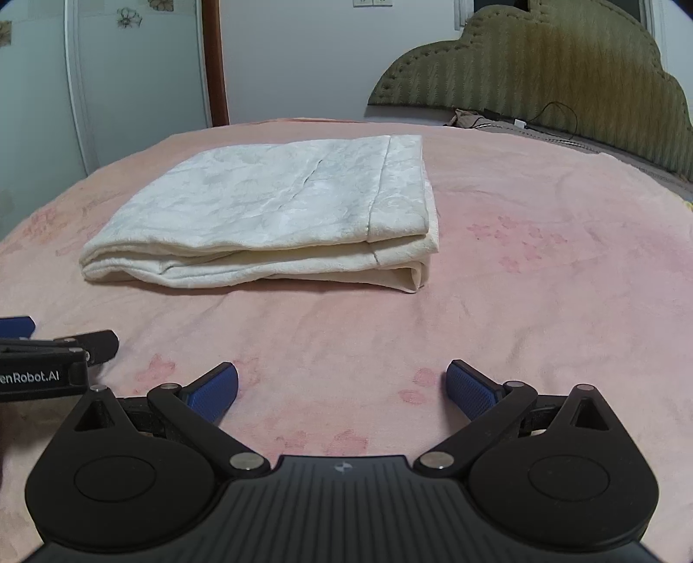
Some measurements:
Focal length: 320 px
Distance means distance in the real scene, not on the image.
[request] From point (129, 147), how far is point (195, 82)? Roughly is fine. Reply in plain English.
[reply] It comes to 60 centimeters.
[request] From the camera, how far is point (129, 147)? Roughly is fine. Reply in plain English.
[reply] Point (129, 147) sits about 92 centimeters away.
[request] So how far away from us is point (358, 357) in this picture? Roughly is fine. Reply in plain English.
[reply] The depth is 15 centimeters.
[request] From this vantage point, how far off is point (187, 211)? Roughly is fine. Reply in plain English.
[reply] Approximately 22 centimeters.
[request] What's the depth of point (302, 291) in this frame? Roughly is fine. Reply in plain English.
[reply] 19 centimeters or so.
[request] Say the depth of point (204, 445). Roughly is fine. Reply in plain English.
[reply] Around 6 centimeters.
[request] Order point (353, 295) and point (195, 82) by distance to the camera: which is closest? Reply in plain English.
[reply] Point (353, 295) is nearer the lens.
